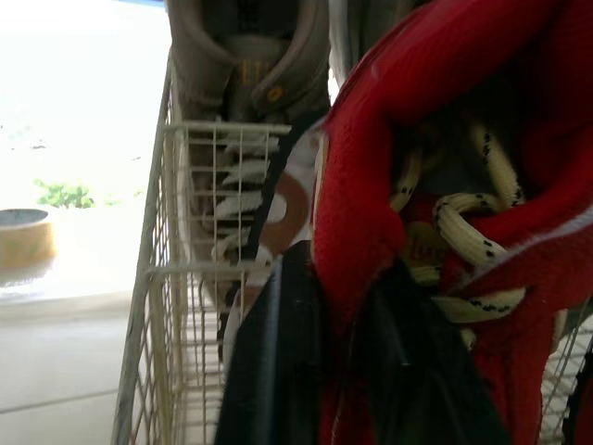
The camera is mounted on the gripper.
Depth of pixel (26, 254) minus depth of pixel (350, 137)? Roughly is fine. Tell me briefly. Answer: 13 inches farther.
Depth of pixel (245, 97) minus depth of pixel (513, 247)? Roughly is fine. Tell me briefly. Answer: 4 inches farther.
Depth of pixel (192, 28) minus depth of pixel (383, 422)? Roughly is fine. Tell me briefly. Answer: 4 inches farther.
